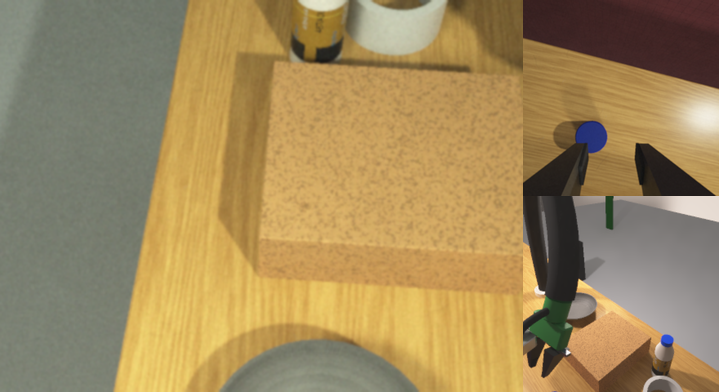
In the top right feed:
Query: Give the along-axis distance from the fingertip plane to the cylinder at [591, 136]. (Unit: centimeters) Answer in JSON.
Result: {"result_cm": 8.3}
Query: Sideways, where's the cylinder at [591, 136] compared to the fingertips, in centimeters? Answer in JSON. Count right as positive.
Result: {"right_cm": -2.5}
